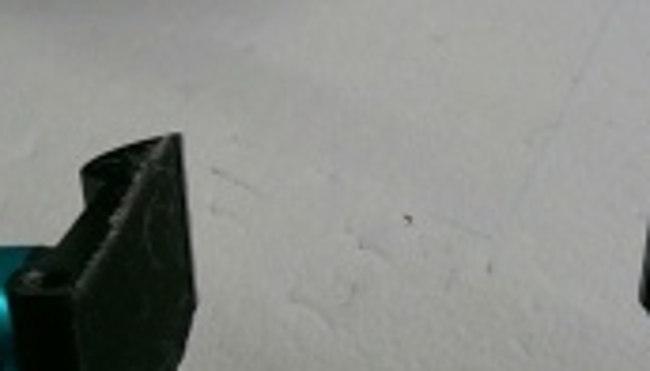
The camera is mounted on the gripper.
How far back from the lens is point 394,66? 21.5 centimeters.
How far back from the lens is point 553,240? 17.7 centimeters.
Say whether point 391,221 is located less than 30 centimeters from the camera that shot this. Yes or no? Yes.
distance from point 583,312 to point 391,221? 4.5 centimeters.
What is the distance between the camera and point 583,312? 16.5 centimeters.
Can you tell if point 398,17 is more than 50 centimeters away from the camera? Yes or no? No.
